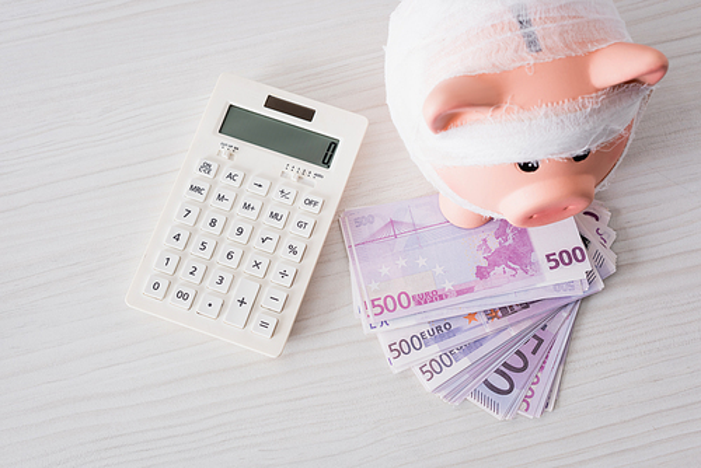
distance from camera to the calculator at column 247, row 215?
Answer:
44.7cm.
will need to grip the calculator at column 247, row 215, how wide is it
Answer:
10.1cm.
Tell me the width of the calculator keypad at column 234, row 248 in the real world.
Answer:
8.9cm.
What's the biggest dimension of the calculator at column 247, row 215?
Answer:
16.5cm.
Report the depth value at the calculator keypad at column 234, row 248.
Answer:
44.5cm.
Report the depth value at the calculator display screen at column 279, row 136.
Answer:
45.9cm.
